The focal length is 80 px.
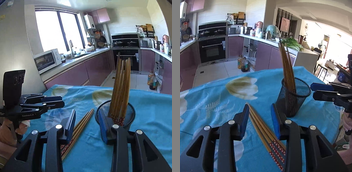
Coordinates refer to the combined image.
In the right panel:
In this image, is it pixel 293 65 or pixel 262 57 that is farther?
pixel 262 57

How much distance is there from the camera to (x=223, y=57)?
2.024m

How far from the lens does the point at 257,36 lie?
1497 mm

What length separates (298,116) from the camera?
24.2 centimetres

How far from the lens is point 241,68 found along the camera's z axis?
5.833 ft

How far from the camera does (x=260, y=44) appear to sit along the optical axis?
1243mm

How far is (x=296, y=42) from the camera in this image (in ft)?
2.682

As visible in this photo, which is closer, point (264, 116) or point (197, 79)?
point (264, 116)

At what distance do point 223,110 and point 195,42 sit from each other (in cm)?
223.6

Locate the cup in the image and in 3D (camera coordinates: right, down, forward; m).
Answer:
(295, 95), at (0.067, 0.021, 0.186)

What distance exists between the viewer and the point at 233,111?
0.218 meters

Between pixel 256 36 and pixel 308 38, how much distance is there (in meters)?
3.963

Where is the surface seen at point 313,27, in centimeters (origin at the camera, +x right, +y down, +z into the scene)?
(305.4, -361.0, 359.5)

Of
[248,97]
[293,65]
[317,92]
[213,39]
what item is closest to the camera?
[317,92]

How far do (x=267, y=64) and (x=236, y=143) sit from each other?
1.164 metres

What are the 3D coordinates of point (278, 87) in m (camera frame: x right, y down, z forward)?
(0.052, 0.004, 0.347)

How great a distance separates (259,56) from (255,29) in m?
0.803

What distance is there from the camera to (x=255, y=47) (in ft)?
4.995
